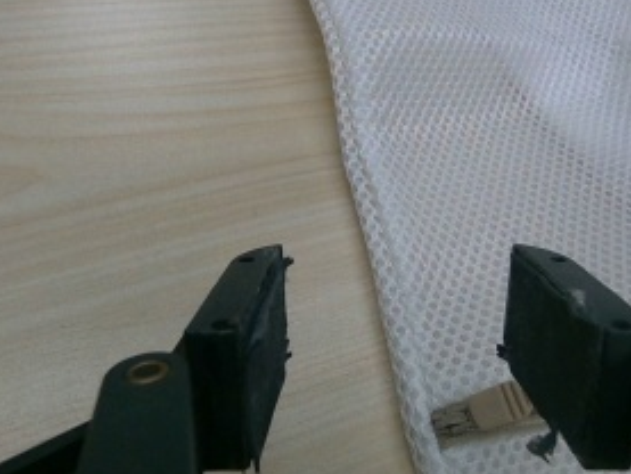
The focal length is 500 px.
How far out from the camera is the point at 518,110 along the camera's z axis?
20.7 centimetres

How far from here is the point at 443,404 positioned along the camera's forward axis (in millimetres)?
140

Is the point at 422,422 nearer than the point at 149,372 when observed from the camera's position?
No

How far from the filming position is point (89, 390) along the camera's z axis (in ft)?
0.437

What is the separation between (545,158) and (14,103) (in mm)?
197

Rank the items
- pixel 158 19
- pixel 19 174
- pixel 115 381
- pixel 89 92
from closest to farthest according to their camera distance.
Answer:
pixel 115 381 < pixel 19 174 < pixel 89 92 < pixel 158 19

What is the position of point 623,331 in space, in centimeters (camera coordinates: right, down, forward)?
(4.5, 1.4, 6.7)

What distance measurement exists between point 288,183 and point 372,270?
0.044m

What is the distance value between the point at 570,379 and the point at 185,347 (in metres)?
0.060

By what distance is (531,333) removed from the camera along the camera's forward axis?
8.9 centimetres

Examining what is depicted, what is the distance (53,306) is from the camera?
0.470 feet

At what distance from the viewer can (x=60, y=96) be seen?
181 mm

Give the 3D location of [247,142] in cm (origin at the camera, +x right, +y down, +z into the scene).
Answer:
(-2.5, -3.5, 18.6)

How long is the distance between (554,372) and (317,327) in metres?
0.083

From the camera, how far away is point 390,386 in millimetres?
147

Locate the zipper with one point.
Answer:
(472, 411)

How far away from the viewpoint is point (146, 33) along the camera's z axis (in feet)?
0.673

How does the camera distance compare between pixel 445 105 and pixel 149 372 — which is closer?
pixel 149 372
